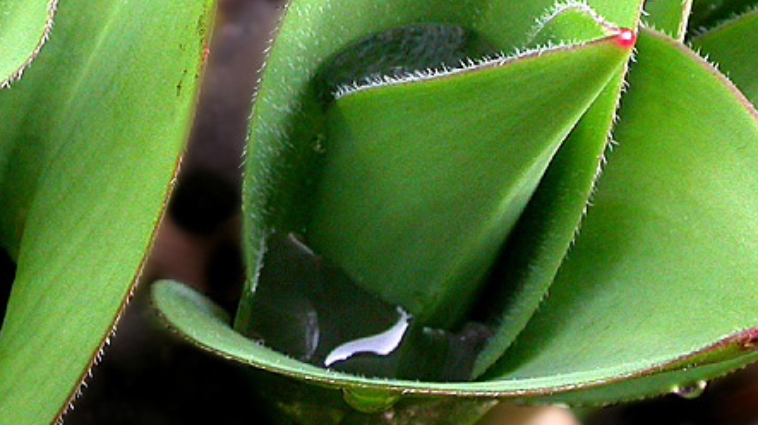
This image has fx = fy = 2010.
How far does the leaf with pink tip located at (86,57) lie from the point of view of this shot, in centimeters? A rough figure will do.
19 cm
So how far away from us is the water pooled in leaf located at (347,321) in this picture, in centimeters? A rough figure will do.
21 cm
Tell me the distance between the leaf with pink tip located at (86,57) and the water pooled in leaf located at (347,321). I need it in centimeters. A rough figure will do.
4 cm
